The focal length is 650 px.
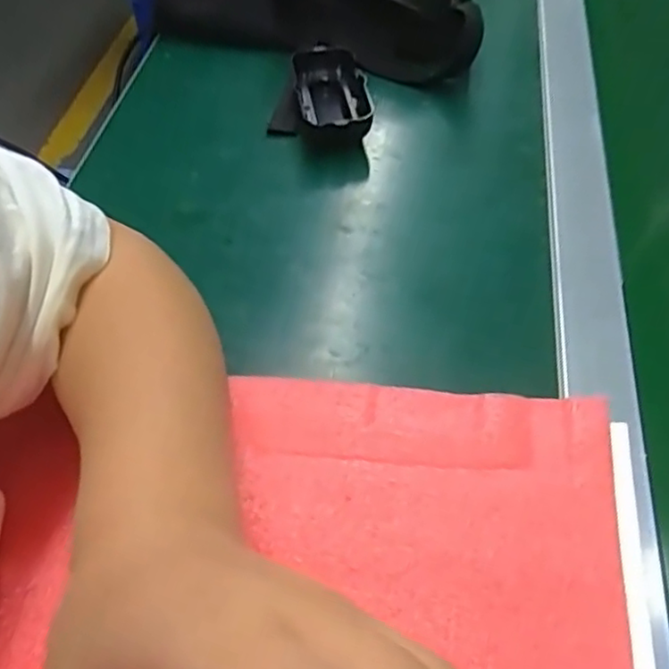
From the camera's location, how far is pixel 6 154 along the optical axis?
284mm

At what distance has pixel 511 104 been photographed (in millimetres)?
579

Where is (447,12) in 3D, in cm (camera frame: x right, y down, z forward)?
(9.0, -25.6, 58.4)

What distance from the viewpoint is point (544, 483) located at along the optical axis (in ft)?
1.005

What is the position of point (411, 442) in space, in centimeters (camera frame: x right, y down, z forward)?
(3.9, 5.6, 32.7)

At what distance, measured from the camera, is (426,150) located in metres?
0.545

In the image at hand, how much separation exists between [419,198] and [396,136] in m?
0.082

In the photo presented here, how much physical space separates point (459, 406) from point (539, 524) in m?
0.077

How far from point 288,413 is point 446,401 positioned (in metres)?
0.083

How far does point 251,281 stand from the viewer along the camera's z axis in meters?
0.431

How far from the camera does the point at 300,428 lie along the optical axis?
0.333 m

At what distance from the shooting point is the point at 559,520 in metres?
0.290

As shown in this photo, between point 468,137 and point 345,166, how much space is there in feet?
0.333

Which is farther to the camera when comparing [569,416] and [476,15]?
[476,15]

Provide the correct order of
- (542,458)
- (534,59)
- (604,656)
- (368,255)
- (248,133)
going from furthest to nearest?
(534,59), (248,133), (368,255), (542,458), (604,656)

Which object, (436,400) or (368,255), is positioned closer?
(436,400)

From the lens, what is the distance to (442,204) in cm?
49.1

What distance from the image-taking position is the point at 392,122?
0.564 metres

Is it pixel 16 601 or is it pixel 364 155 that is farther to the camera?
pixel 364 155

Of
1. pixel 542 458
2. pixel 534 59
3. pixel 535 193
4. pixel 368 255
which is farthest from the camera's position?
pixel 534 59

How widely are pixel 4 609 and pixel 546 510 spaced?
246 millimetres

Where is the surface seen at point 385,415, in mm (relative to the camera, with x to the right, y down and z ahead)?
(26, 43, 337)

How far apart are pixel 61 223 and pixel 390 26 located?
42.6 cm
